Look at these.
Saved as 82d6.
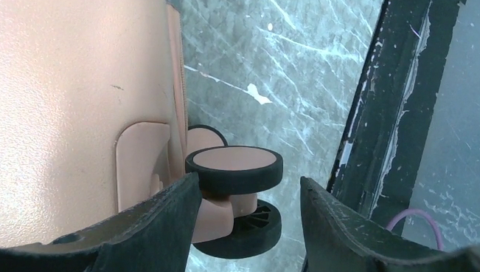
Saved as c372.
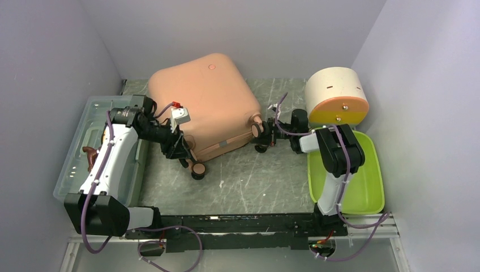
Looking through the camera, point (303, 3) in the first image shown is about 392 millimetres away.
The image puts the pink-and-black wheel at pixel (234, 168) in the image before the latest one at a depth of 159 millimetres.
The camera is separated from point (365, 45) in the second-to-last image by 410 millimetres.
